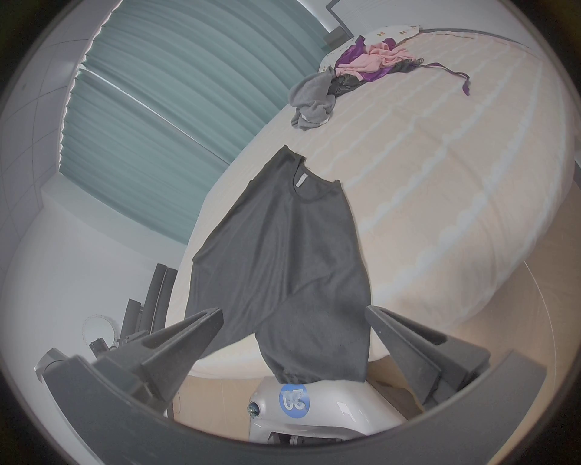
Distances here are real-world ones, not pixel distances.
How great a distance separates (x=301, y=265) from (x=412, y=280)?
5.27 inches

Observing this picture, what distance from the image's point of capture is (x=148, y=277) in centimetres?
168.1

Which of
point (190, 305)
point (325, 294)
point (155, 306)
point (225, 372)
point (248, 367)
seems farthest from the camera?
point (155, 306)

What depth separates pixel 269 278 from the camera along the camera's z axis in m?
0.246

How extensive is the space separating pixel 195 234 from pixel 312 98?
95.9cm

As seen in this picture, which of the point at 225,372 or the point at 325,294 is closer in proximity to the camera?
the point at 325,294

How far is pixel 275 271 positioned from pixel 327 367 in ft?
0.501

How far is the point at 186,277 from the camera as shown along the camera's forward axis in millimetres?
639

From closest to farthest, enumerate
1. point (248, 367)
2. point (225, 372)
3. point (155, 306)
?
point (248, 367) < point (225, 372) < point (155, 306)

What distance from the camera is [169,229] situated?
2.136 meters

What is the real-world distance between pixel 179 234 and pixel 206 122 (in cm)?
182.1

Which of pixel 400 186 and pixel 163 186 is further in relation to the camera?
pixel 163 186

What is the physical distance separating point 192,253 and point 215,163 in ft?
4.193

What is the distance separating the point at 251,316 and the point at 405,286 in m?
0.222

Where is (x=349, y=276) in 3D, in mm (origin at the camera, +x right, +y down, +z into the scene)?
(64, 48, 160)

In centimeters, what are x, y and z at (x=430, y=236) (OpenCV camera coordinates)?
(13.7, 0.4, 12.1)

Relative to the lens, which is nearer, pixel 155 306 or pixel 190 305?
pixel 190 305

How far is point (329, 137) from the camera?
1.077 ft

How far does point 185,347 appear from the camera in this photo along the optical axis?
0.053 m

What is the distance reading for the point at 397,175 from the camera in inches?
6.83

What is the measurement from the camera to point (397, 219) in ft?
0.505

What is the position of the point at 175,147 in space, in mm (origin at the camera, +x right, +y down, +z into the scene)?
(-1242, -924, 1344)

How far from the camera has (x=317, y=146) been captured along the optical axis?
0.344 meters
